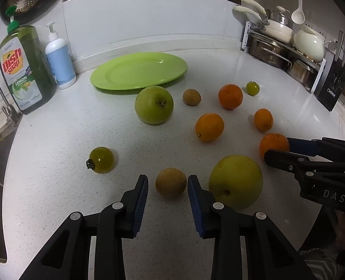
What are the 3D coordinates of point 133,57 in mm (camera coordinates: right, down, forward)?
(-107, -233, 350)

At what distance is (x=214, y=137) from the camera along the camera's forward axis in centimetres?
16.6

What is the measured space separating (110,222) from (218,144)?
0.151 m

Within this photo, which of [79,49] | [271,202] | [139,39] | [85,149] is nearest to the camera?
[271,202]

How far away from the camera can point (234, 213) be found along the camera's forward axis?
6.8cm

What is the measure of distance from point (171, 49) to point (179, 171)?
0.465 m

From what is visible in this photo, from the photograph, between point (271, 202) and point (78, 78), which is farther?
point (78, 78)

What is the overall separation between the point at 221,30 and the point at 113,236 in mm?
705

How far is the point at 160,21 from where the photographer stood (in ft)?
1.155

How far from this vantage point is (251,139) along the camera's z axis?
7.29 inches

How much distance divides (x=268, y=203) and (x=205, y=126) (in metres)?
0.117

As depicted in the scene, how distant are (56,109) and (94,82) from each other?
10.1 cm

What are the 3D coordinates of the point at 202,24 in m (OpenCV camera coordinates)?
(0.121, -0.444, 0.418)

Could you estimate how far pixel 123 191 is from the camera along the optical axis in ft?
0.439

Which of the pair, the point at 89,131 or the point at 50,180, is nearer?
the point at 50,180

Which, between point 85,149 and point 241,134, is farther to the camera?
point 241,134

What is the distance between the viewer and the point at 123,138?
17.8 centimetres

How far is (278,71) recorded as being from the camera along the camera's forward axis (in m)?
0.441

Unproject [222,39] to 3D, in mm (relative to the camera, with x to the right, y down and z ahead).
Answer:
(223, -437, 495)

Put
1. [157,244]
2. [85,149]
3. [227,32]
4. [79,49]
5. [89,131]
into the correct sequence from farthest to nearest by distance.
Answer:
1. [227,32]
2. [79,49]
3. [89,131]
4. [85,149]
5. [157,244]

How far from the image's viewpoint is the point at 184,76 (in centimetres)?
29.7

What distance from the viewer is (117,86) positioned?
0.766ft

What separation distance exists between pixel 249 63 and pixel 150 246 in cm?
58.5
